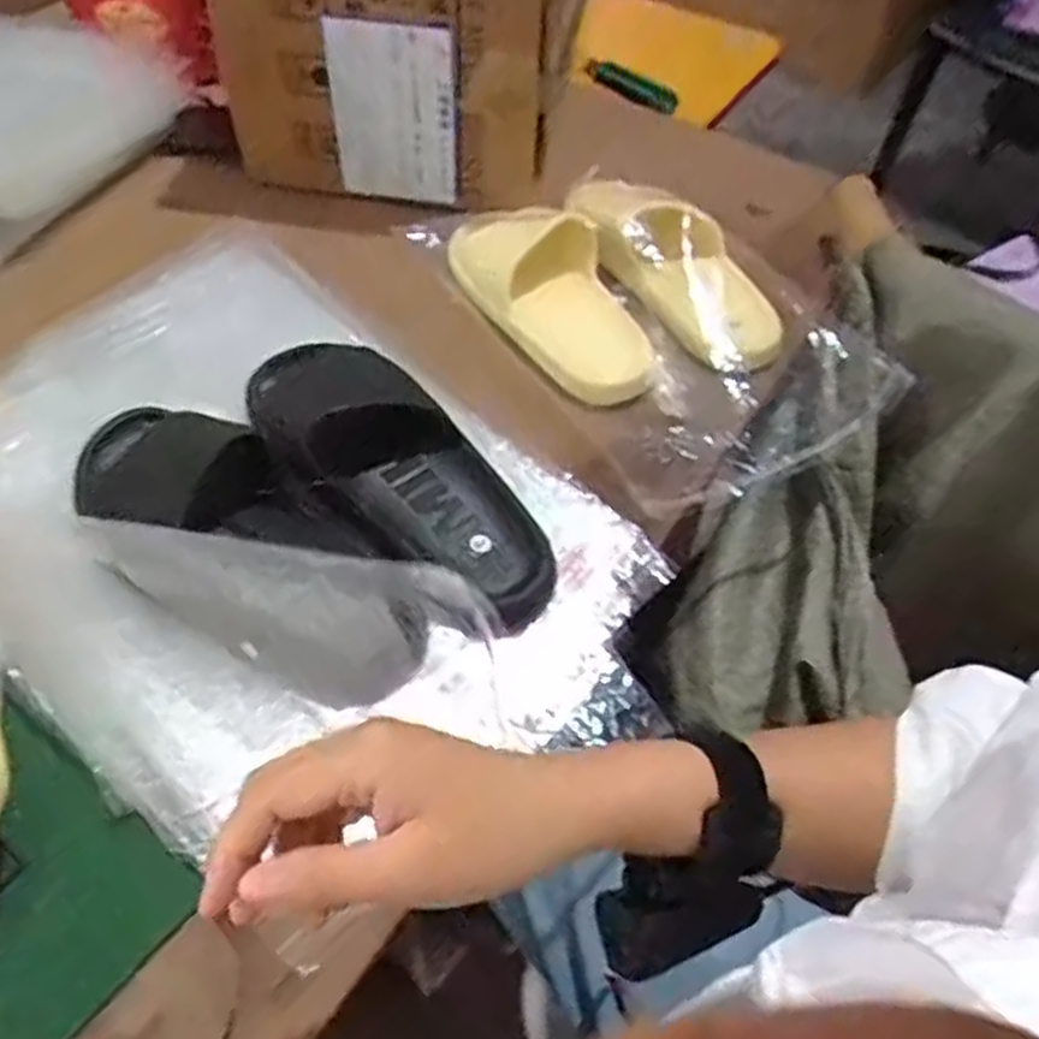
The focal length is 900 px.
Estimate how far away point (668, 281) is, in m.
0.731
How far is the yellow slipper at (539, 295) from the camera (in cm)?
74.2
